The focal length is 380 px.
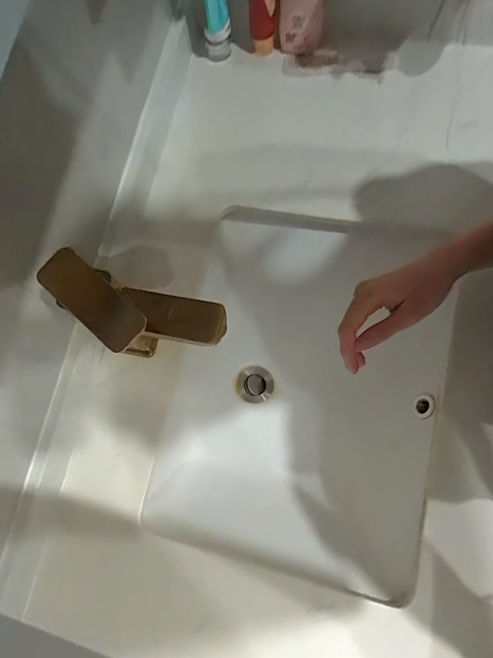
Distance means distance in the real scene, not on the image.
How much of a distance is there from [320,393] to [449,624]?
0.314 m

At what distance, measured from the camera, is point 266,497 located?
1.786 ft

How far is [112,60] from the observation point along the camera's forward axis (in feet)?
1.555

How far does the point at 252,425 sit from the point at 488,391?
11.99 inches

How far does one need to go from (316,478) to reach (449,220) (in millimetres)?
392

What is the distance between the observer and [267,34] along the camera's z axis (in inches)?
23.22

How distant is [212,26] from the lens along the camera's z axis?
1.881 ft

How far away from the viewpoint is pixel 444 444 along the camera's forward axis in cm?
42.8

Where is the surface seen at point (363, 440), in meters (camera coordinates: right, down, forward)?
(0.173, 0.172, 0.575)

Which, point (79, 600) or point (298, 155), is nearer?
point (79, 600)

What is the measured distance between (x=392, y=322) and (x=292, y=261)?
10.31 inches

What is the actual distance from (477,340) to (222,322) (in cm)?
28.4

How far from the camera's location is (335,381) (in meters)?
0.603

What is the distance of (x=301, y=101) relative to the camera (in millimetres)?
590

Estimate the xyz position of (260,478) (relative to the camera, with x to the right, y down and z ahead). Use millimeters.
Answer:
(19, 229, 557)

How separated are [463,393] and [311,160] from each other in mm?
356

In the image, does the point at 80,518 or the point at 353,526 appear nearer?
the point at 80,518

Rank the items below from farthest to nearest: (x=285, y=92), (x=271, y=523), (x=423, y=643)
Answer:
(x=285, y=92)
(x=271, y=523)
(x=423, y=643)

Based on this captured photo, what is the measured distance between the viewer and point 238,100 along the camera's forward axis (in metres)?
0.590

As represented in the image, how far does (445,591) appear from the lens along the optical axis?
37.8cm

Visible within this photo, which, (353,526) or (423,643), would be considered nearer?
(423,643)

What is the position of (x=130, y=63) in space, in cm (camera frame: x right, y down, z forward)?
(-15.2, -33.5, 52.2)

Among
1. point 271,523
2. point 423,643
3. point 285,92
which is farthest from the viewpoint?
point 285,92
